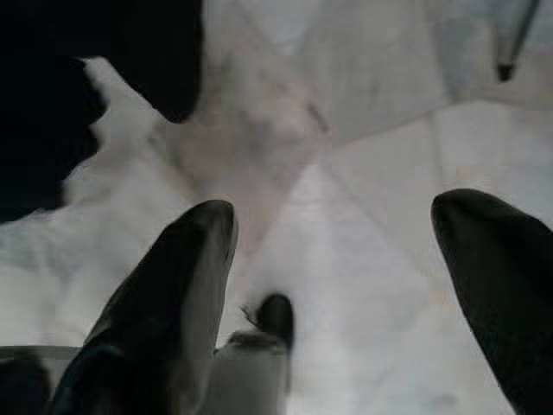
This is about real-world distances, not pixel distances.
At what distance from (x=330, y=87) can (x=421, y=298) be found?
422 millimetres

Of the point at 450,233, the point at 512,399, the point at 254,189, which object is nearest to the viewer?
the point at 512,399

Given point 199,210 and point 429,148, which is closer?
point 199,210

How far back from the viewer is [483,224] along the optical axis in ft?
0.251

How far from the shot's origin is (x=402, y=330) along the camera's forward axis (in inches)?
25.10

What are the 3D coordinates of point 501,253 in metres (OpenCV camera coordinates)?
(0.045, 0.010, 0.069)

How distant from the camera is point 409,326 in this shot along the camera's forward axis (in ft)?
2.091

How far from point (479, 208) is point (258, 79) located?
606 millimetres

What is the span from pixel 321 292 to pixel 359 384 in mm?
185

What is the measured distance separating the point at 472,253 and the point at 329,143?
56.9cm

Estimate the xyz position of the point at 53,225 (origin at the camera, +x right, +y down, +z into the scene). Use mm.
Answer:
(-411, 40, 640)

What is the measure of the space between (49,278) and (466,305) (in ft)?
2.400

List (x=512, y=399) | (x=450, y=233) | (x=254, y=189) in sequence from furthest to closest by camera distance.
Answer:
(x=254, y=189), (x=450, y=233), (x=512, y=399)

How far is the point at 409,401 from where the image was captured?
63.5 centimetres

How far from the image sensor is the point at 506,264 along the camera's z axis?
2.64 inches

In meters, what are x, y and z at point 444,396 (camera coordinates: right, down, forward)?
(0.310, 0.353, 0.633)

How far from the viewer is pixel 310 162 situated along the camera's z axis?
63.3 centimetres

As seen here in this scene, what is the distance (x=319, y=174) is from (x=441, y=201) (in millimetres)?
541

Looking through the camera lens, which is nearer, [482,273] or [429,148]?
[482,273]

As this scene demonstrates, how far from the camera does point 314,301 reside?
632 millimetres

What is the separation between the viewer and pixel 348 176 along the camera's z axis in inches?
24.94

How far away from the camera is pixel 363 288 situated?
633mm

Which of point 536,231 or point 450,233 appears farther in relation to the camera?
point 450,233
